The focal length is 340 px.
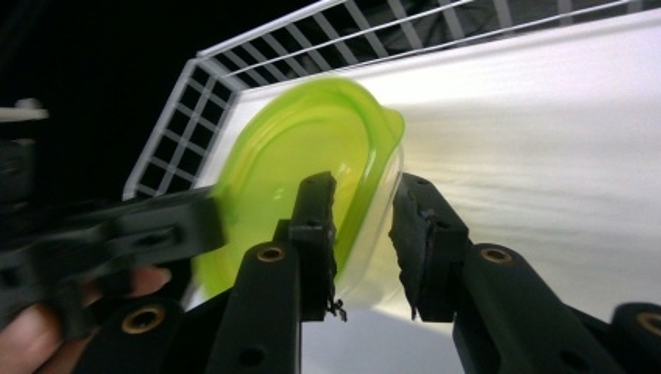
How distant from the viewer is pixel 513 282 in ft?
0.203

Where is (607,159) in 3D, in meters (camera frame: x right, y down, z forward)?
(0.164, -0.017, 0.198)

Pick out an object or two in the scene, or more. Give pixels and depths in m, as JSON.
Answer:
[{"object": "green lid", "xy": [303, 156], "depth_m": 0.168}]

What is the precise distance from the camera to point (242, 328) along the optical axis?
0.175ft

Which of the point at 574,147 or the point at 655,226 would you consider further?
the point at 574,147

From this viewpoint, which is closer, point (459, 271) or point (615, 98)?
point (459, 271)

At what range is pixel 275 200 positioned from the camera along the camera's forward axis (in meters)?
0.169

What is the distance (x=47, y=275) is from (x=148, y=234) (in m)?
0.034

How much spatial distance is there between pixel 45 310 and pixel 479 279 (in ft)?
0.546

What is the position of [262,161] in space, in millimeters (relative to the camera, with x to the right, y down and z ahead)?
(-34, -14, 174)

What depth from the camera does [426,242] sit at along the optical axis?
7.6cm

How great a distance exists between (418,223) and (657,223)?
177 millimetres

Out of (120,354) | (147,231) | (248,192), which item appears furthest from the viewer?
(248,192)

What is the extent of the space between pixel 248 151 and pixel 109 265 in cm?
7.9

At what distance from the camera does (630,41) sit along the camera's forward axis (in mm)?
211

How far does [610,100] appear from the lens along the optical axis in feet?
0.680

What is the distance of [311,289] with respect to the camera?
0.080 m

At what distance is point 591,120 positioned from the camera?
210 mm
